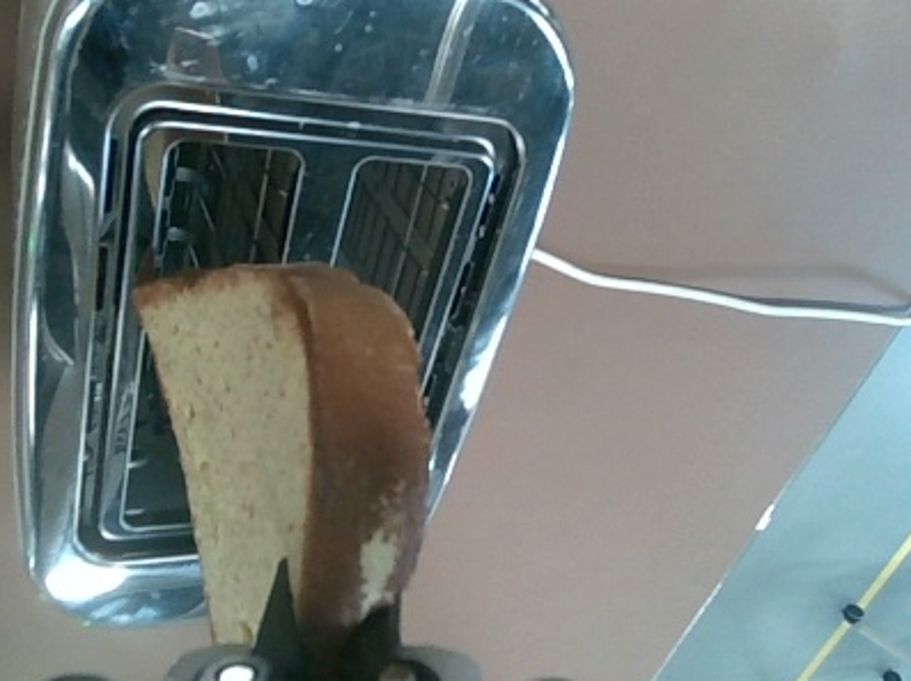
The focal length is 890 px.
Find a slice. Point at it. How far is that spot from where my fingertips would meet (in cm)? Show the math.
Where the fingertips would meet: at (344, 613), depth: about 16.4 cm
Slice: at (283, 425), depth: about 14.4 cm
Ahead = object depth - fingertip depth = 14.4 - 16.4 = -2.0 cm
Right of the fingertips: about -0.9 cm
Down from the fingertips: about -3.8 cm
Distance = sqrt(ahead^2 + right^2 + down^2) = sqrt((-2.0)^2 + (-0.9)^2 + (-3.8)^2) = 4.4 cm
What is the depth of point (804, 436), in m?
0.747
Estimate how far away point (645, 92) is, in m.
0.502
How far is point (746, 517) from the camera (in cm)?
78.4
